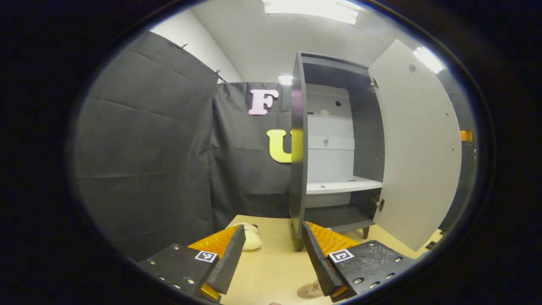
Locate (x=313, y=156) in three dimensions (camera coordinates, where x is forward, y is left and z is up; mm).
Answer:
(396, -132, -6)

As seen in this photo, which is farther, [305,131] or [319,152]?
[319,152]

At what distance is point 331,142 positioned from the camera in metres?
0.40

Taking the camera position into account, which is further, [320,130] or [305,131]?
[320,130]

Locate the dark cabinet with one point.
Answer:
[298,140]

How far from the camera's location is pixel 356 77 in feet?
0.89

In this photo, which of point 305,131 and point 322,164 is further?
point 322,164

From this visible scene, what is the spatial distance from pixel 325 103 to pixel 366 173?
0.28 m

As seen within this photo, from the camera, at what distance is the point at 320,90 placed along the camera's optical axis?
1.288 ft

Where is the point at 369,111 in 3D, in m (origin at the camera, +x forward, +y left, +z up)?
(0.286, -0.274, 0.136)

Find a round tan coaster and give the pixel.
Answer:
(308, 290)

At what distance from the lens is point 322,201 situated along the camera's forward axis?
385 millimetres

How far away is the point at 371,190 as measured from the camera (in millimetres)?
272

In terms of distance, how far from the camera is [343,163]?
1.291 ft

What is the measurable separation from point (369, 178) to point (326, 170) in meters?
0.14

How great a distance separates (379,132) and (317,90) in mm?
257

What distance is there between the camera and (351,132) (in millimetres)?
387

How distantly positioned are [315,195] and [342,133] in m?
0.24

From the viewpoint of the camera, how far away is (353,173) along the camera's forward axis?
38.4 cm

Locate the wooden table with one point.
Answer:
(271,263)
